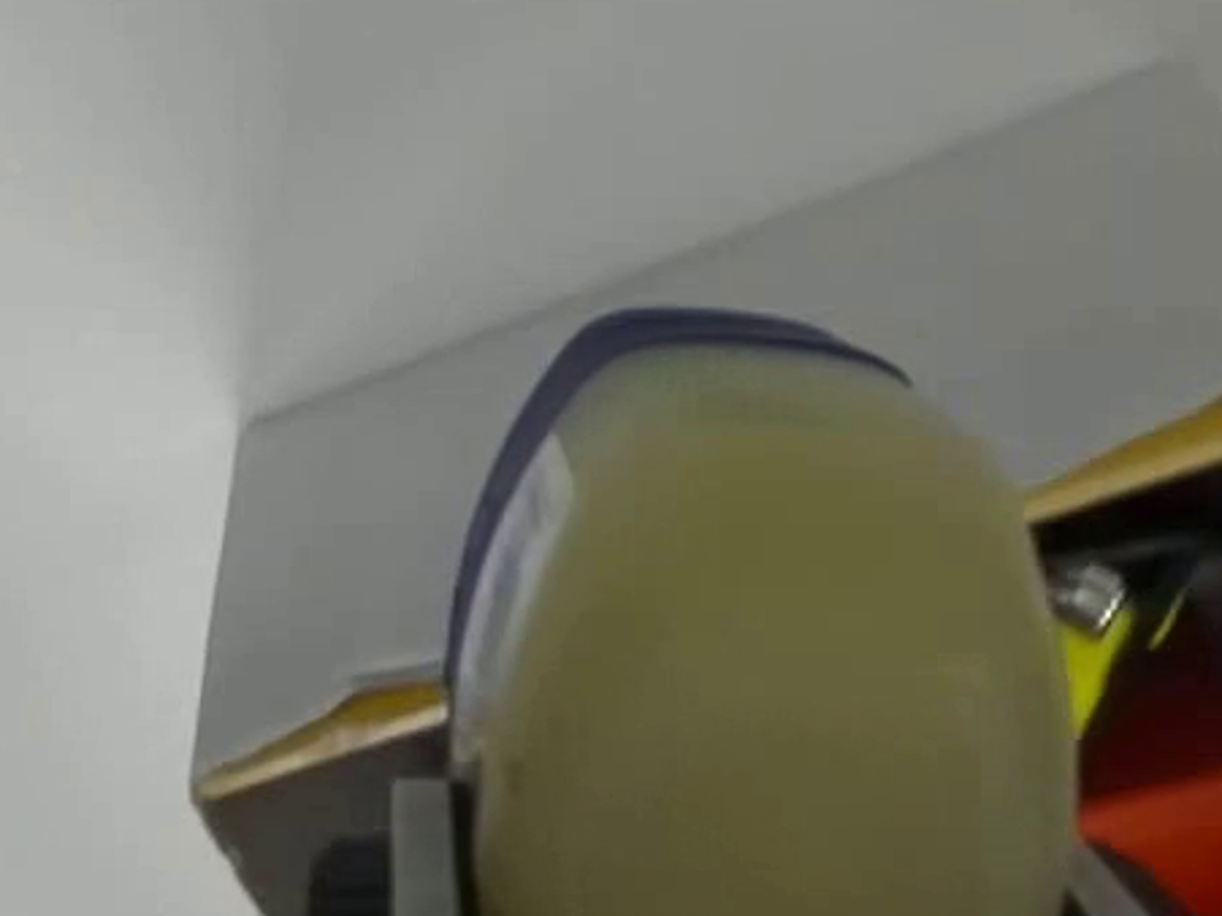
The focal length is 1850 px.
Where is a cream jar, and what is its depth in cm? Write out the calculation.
Pixel: (784, 730)
Edge pixels: (471, 820), (1075, 735)
Size in pixels = sqrt((1075 - 471)^2 + (820 - 735)^2) = 610 px
Real size: about 4.6 cm
Distance = focal length * real size / size in pixels = 1850 * 4.6 / 610 = 14.0 cm
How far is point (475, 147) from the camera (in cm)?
31.7
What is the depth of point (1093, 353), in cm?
25.4
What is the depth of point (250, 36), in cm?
30.5
